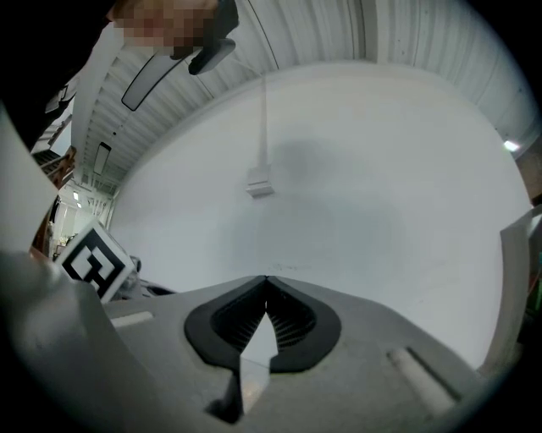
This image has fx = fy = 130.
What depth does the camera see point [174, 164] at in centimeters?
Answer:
72.2
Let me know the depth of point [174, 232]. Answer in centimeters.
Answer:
51.4
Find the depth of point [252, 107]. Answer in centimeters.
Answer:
60.1
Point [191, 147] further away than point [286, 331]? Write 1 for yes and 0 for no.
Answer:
1
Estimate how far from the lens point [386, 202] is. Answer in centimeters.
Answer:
26.9
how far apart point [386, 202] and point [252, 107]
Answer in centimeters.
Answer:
78.0
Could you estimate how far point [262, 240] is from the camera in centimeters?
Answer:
36.2
